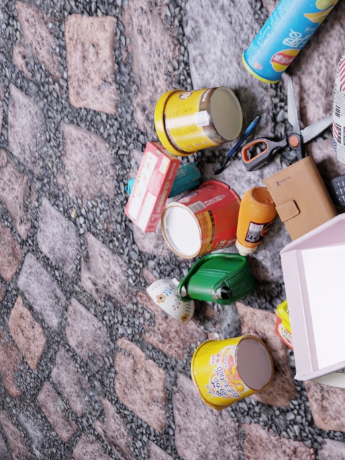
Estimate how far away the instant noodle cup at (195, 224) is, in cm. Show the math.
Edges: (160, 220), (237, 220)
Real size ≈ 14.4 cm
Size in pixels = 237 - 160 = 77 px
Focal length ≈ 610 px
Distance = focal length · real size / size in pixels = 610 · 14.4 / 77 = 114.1 cm
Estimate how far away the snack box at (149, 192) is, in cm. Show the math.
Edges: (165, 149), (138, 227)
Real size ≈ 15.1 cm
Size in pixels = √((165 - 138)² + (227 - 149)²) = 83 px
Distance = focal length · real size / size in pixels = 610 · 15.1 / 83 = 111.0 cm
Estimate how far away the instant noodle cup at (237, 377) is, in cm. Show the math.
Edges: (195, 384), (268, 349)
Real size ≈ 15.9 cm
Size in pixels = √((268 - 195)² + (384 - 349)²) = 81 px
Distance = focal length · real size / size in pixels = 610 · 15.9 / 81 = 119.7 cm
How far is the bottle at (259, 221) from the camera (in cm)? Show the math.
Edges: (258, 186), (247, 255)
Real size ≈ 12.4 cm
Size in pixels = √((258 - 247)² + (255 - 186)²) = 70 px
Distance = focal length · real size / size in pixels = 610 · 12.4 / 70 = 108.1 cm
